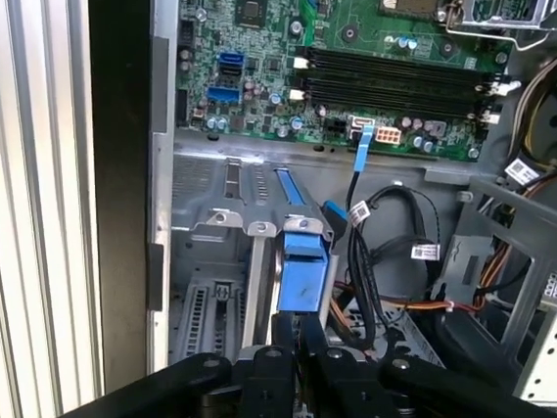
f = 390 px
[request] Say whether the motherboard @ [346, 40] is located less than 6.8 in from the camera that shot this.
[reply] no
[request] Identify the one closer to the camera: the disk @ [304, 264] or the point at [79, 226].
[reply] the disk @ [304, 264]
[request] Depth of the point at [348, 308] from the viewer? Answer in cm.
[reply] around 35.7 cm
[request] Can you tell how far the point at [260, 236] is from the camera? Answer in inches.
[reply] around 6.8 in
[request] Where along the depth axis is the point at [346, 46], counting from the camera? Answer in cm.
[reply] around 28.4 cm
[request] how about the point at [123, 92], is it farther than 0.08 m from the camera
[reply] yes
